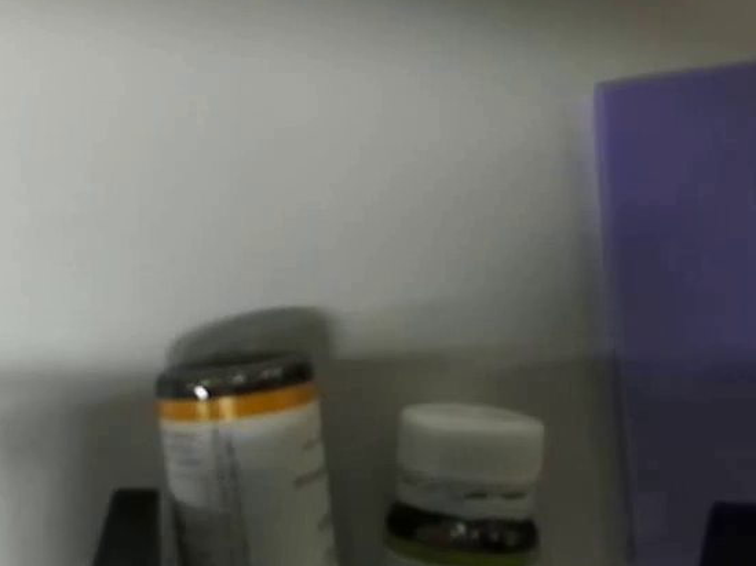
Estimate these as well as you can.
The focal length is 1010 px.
**Question:** How long is the lid at (470, 444), measured along its longest visible side?
A) 0.034 m B) 0.022 m
**Answer:** B) 0.022 m

**Question:** How wide does the lid at (470, 444) measure?
A) 0.025 m B) 0.012 m
**Answer:** B) 0.012 m

**Question:** The lid at (470, 444) — depth?
A) 0.095 m B) 0.242 m C) 0.152 m D) 0.387 m
**Answer:** C) 0.152 m

